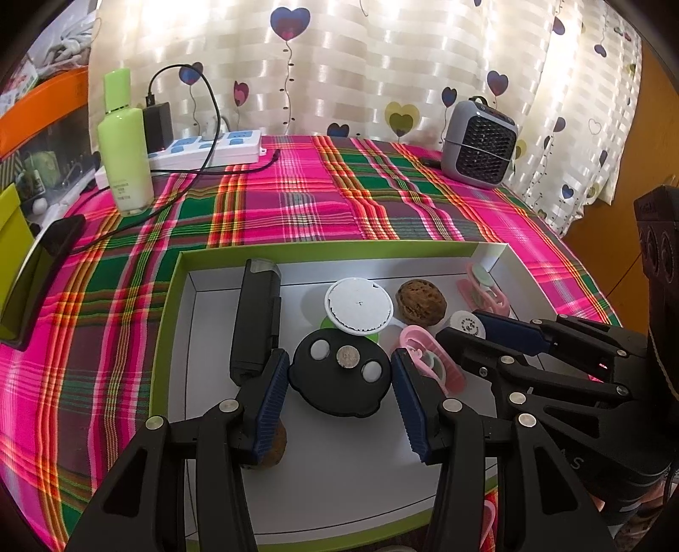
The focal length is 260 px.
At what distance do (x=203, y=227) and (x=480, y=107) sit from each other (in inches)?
14.93

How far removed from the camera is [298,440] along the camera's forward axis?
108 mm

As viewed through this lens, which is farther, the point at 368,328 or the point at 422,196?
the point at 422,196

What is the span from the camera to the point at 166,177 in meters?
0.252

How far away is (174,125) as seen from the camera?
1.093 ft

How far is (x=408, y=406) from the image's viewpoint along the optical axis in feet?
0.283

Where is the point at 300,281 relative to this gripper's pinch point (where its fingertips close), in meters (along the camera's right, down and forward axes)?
(-0.025, -0.039, 0.034)

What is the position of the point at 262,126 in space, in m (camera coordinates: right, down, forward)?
(-0.134, -0.283, 0.380)

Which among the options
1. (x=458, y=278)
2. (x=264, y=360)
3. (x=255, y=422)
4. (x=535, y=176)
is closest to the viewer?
(x=255, y=422)

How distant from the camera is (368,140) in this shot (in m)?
0.411

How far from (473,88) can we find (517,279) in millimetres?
497

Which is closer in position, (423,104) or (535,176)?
(423,104)

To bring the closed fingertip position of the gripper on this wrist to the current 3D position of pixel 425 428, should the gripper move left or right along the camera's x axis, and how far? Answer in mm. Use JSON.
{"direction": "right", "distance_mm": 27}

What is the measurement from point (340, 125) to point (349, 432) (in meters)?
0.463

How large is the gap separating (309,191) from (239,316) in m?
0.180

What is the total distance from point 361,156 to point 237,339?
332 mm

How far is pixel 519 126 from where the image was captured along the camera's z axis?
0.395 metres

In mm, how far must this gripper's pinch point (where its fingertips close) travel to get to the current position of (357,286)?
37

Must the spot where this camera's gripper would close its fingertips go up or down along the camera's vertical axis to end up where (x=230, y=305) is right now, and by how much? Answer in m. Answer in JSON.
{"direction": "up", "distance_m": 0.024}

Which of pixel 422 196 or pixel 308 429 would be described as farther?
pixel 422 196

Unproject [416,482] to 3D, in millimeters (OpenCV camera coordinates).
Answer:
(37, 95, 98)

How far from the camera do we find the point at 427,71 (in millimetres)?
348

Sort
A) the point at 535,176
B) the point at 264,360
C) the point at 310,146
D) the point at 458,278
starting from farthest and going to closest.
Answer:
the point at 535,176, the point at 310,146, the point at 458,278, the point at 264,360

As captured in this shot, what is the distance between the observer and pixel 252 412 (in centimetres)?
7.3

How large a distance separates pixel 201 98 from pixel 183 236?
34.9 centimetres

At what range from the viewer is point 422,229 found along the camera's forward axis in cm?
23.8

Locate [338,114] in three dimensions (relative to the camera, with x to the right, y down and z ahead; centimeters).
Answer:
(-0.2, -31.0, 39.0)
